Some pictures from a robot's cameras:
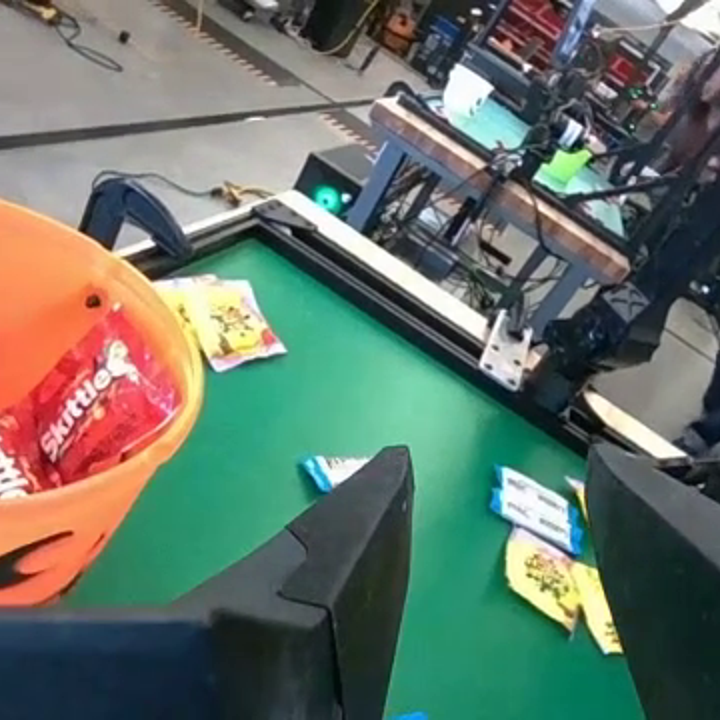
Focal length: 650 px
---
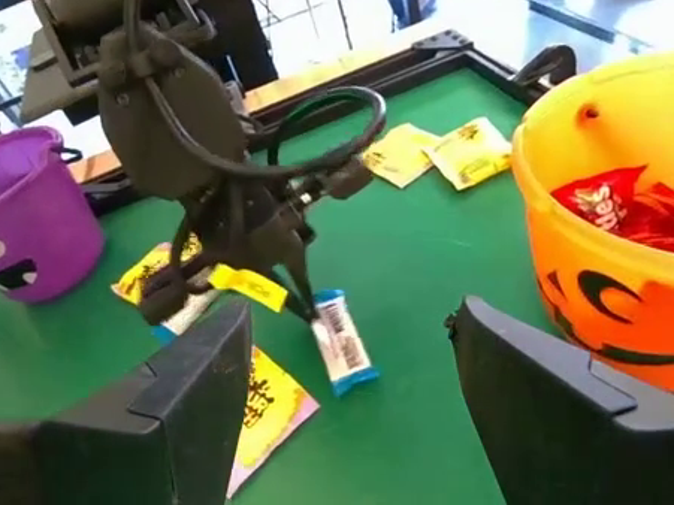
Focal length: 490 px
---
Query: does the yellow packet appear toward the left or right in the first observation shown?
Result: right
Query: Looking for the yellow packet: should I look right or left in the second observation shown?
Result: right
